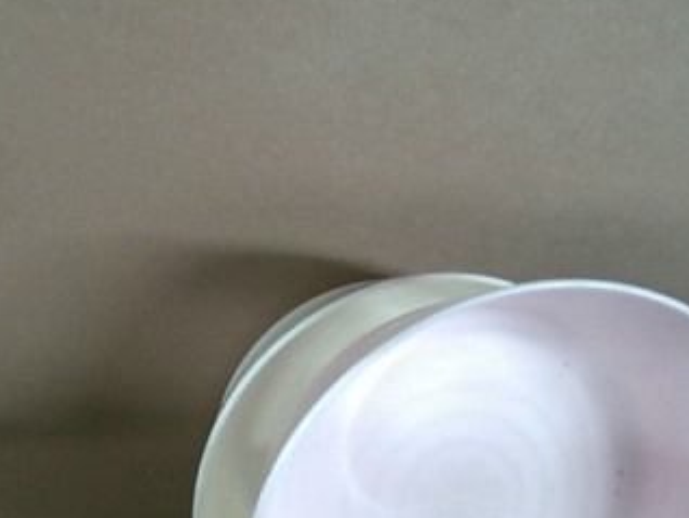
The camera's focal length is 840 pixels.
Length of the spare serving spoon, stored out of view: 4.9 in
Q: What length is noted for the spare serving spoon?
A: The spare serving spoon is noted as 4.9 in long.
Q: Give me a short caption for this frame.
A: Bowls on a brown surface
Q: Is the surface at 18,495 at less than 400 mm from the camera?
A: Yep
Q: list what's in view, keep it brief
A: pale pink bowl, cream dishes behind it, brown surface
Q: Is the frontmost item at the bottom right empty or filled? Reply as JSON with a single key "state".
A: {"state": "empty"}
